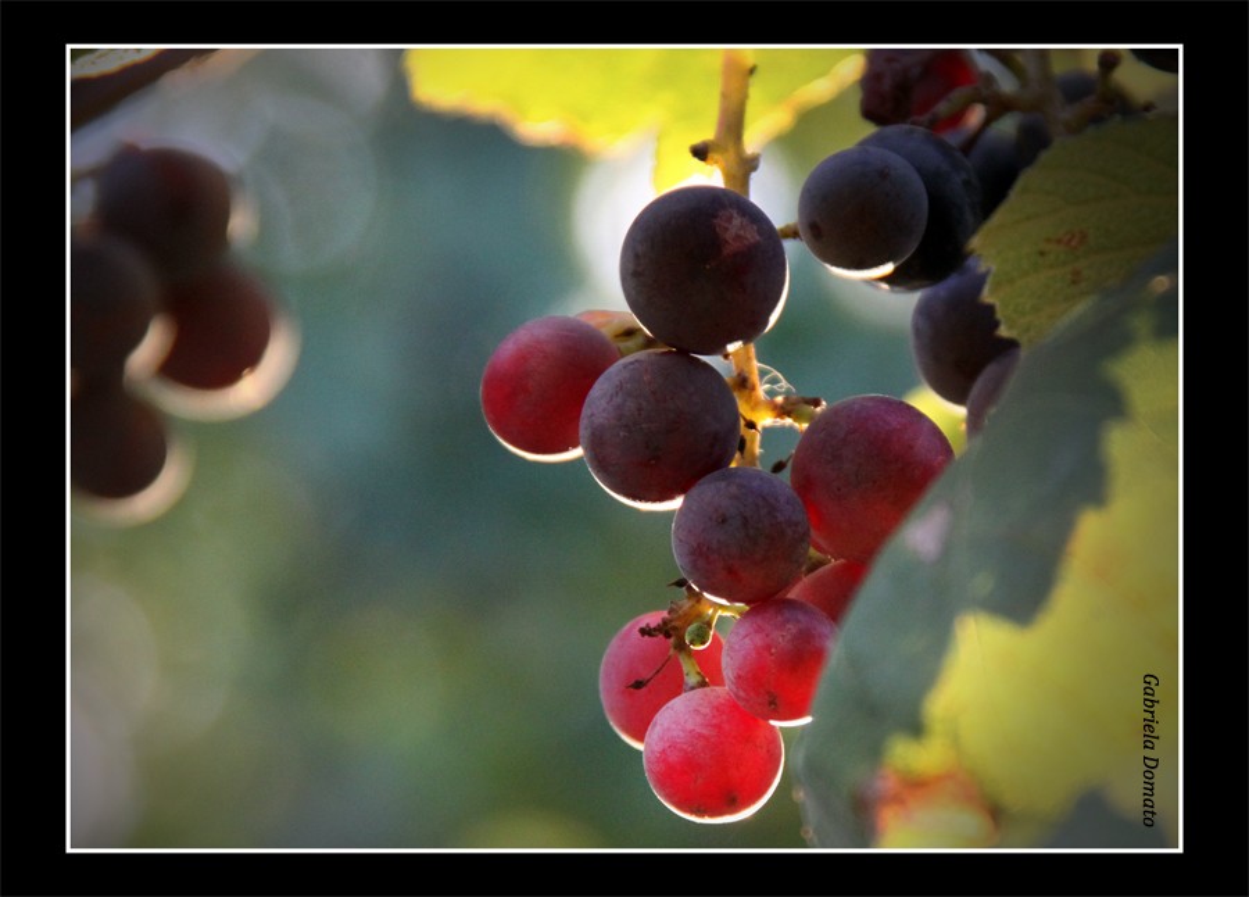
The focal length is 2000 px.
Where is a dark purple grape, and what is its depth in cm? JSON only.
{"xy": [704, 270], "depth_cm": 20.8}
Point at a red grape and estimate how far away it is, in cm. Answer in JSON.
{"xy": [865, 471], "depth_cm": 21.3}
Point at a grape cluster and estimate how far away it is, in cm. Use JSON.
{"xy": [719, 422], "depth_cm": 21.3}
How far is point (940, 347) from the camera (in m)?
0.246
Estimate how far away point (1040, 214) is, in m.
0.219
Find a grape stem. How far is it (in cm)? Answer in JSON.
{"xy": [740, 183], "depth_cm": 22.2}
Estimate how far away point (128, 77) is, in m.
0.244
